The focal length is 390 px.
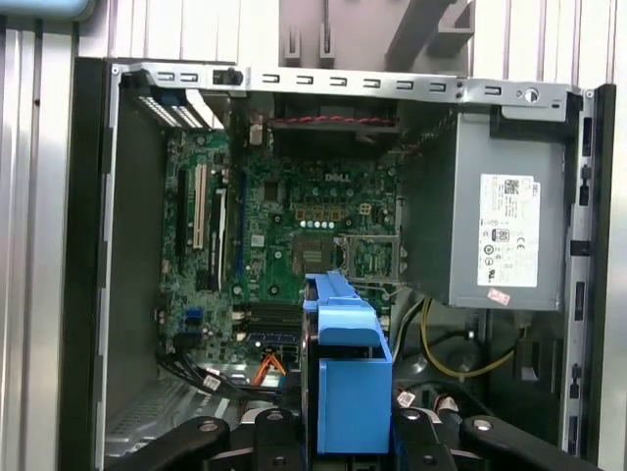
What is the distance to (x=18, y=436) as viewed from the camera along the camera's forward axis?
0.42 m

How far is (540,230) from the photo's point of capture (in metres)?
0.27

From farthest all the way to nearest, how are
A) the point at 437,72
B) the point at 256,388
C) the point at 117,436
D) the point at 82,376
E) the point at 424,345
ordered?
the point at 437,72 → the point at 424,345 → the point at 256,388 → the point at 117,436 → the point at 82,376

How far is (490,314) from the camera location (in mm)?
417

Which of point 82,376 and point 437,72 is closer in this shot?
point 82,376

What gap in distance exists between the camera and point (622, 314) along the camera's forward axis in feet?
0.84

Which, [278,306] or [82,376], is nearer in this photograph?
[82,376]

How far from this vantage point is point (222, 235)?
1.112 feet

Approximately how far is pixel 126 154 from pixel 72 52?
24.1cm

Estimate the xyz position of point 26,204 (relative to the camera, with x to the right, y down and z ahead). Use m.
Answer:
(-0.314, -0.039, 0.425)

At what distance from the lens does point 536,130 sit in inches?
10.44

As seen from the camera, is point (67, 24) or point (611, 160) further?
point (67, 24)

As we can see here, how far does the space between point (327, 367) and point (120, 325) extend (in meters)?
0.23

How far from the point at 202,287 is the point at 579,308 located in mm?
330

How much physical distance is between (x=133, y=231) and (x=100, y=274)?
0.210 feet

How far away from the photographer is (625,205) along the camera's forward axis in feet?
0.84

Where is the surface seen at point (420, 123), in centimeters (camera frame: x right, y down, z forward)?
(8.6, -9.2, 30.4)

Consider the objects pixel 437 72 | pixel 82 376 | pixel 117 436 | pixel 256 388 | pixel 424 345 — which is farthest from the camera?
pixel 437 72

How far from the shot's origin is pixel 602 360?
0.838 ft

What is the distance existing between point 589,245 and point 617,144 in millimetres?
70

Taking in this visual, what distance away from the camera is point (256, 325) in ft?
1.30

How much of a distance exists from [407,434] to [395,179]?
0.34m

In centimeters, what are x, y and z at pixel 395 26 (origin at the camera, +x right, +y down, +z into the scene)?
(9.2, -23.4, 42.2)
